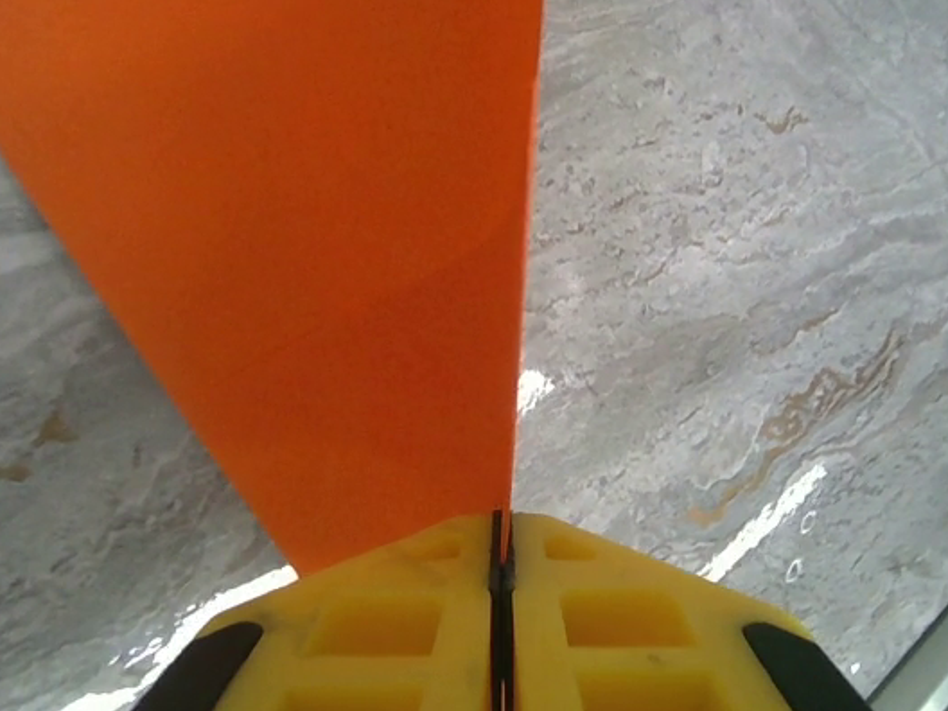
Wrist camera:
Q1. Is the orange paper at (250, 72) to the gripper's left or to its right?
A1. Left

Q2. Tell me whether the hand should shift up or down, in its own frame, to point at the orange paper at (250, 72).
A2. Up

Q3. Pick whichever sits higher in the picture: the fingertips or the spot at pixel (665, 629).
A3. The fingertips

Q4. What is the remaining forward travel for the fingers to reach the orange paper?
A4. 4.2 centimeters

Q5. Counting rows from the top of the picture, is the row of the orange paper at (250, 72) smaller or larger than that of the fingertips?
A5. Smaller

